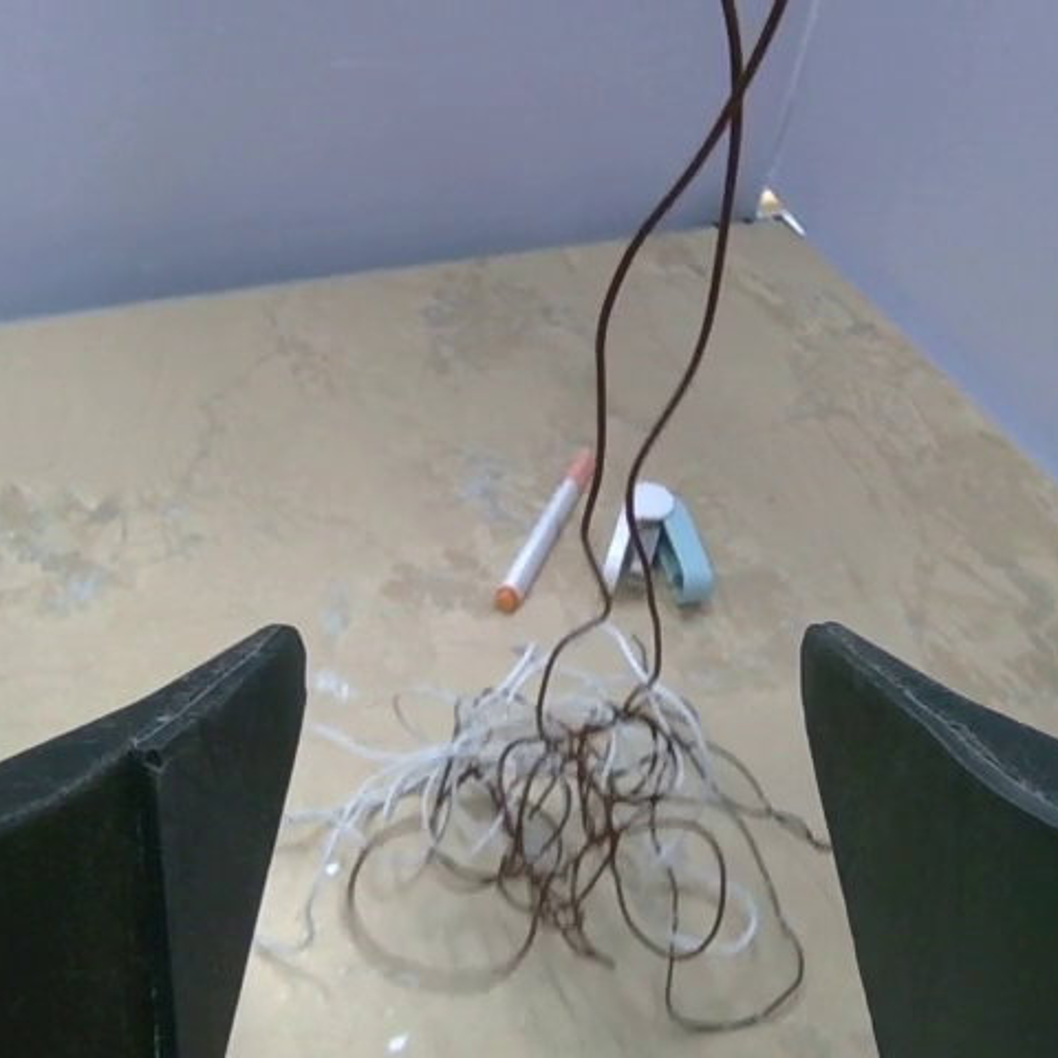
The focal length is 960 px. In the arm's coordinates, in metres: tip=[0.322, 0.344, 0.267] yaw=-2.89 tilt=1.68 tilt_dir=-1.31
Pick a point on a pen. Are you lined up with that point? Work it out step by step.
Pen: pixel (538, 545)
Spot straight below the gripper: below the image
Error right in the image ≈ 0.015 m
Error up in the image ≈ 0.257 m
Image right, in the arm's axes = (cos(yaw), sin(yaw)) = (cos(-2.89), sin(-2.89)) = (-0.969, -0.249)
Image up, in the arm's axes = (-sin(yaw), cos(yaw)) = (0.249, -0.969)
Move = error right * image right + error up * image up = 0.015 * (-0.969, -0.249) + 0.257 * (0.249, -0.969) = (0.049, -0.253) m
New position = tip + move = (0.322, 0.344) + (0.049, -0.253) = (0.371, 0.091) m
Length of the move = sqrt(0.049^2 + (-0.253)^2) = 0.258 m
Lined up (within 0.02 m)? 0.258 >= 0.02, so no
